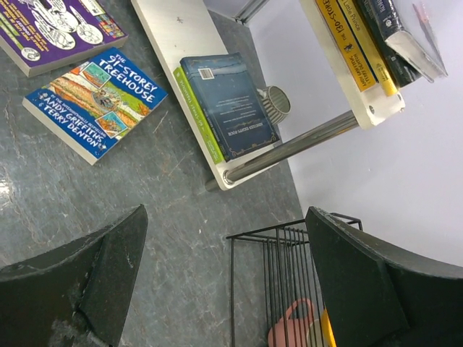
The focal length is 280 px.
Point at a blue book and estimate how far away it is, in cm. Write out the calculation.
Location: (219, 79)
Edges: (209, 56), (252, 150)
Span in the image = √((252 - 209)² + (150 - 56)²) = 103 px
Physical span ≈ 20.5 cm
Distance from the camera = focal length · physical span / span in the image = 280 · 20.5 / 103 = 55.7 cm
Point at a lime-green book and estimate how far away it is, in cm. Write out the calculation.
Location: (192, 101)
Edges: (176, 67), (220, 162)
Span in the image = √((220 - 176)² + (162 - 67)²) = 105 px
Physical span ≈ 19.6 cm
Distance from the camera = focal length · physical span / span in the image = 280 · 19.6 / 105 = 52.3 cm
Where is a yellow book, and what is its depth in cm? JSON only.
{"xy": [343, 35], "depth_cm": 33.6}
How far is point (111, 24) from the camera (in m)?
0.532
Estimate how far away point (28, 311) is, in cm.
6.1
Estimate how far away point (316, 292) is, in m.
0.686
